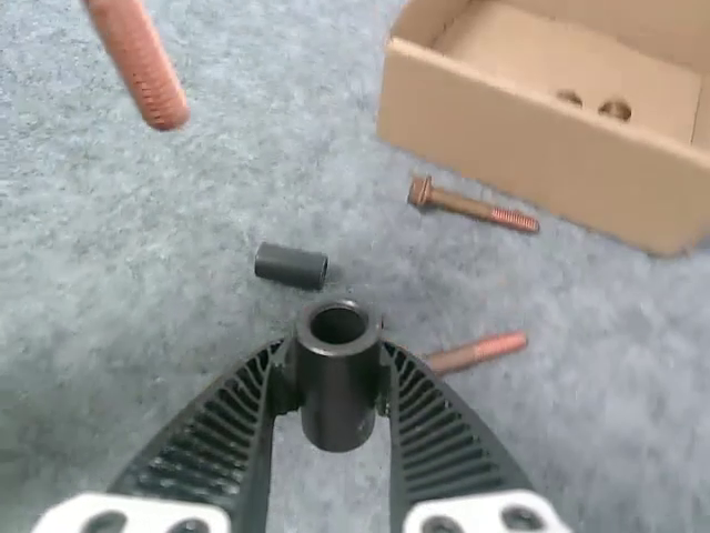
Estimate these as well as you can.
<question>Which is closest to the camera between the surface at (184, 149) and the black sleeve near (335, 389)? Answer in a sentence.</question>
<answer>The black sleeve near (335, 389) is in front.</answer>
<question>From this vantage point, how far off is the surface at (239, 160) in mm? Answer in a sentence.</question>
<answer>I'd estimate 299 mm.</answer>
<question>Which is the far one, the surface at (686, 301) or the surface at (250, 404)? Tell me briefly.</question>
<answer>The surface at (686, 301), I'd say.</answer>
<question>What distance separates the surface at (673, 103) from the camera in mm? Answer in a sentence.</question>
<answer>Its depth is about 351 mm.</answer>
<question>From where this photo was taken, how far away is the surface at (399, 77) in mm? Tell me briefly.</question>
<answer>Depth: 270 mm.</answer>
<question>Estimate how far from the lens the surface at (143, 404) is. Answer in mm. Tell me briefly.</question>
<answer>About 224 mm.</answer>
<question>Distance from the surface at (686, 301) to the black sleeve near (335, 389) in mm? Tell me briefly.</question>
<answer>Around 240 mm, point to point.</answer>
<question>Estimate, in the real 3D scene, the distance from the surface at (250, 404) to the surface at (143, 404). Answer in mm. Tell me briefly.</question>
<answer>Around 145 mm.</answer>
